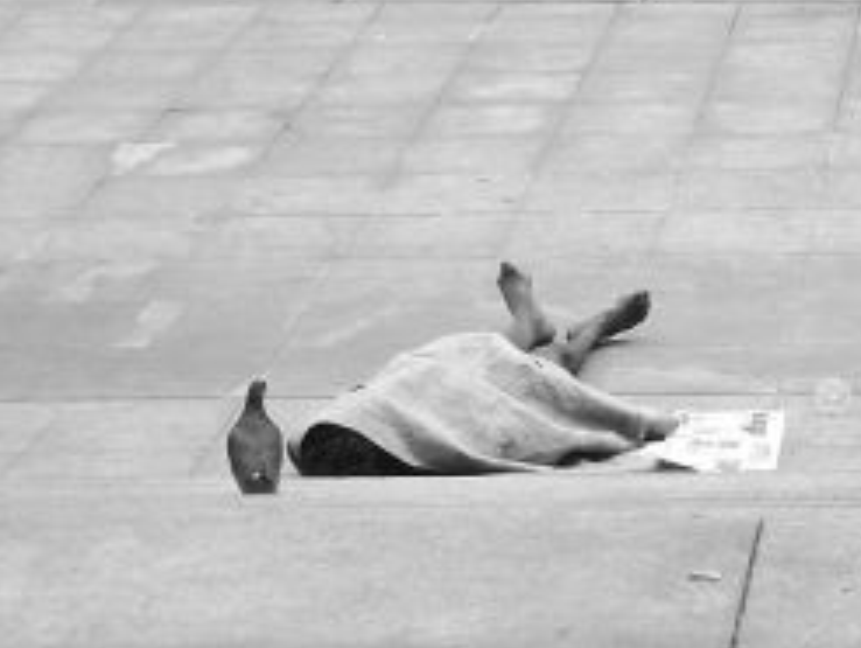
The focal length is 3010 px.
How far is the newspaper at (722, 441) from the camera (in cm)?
723.0
